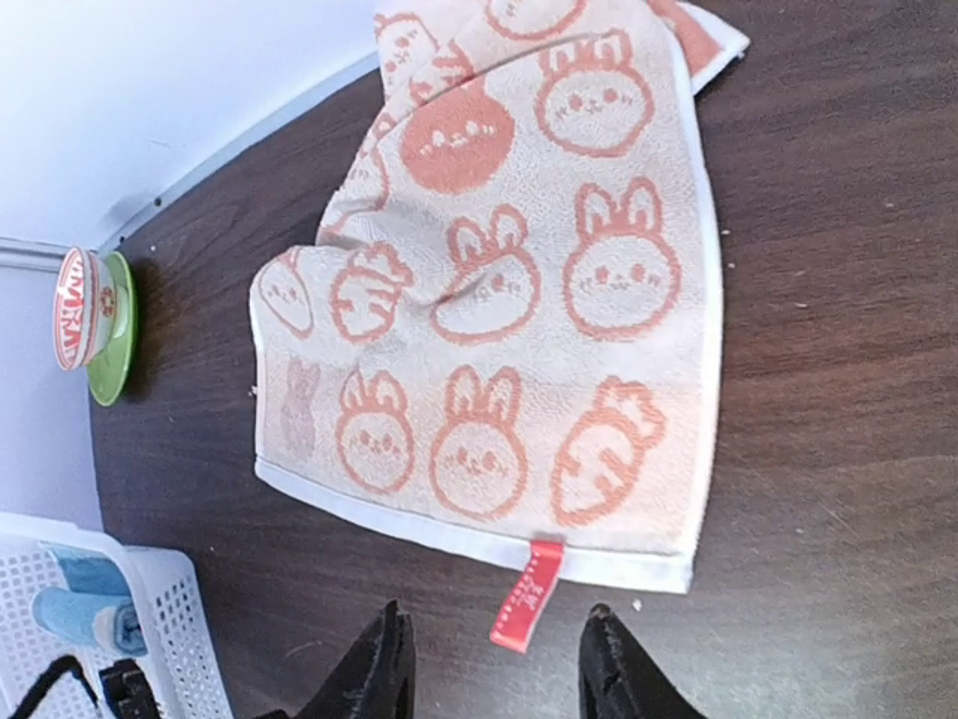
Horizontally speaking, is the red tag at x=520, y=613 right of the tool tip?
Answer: yes
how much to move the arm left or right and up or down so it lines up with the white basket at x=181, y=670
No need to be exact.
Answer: 24 cm to the left, 26 cm down
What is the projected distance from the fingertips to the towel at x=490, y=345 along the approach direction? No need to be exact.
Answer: approximately 14 cm
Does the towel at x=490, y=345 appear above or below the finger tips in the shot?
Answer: above
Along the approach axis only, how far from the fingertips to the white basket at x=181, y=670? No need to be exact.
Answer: approximately 11 cm
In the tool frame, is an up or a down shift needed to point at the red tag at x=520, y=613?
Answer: down
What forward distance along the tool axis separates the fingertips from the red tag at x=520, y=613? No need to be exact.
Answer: approximately 6 cm
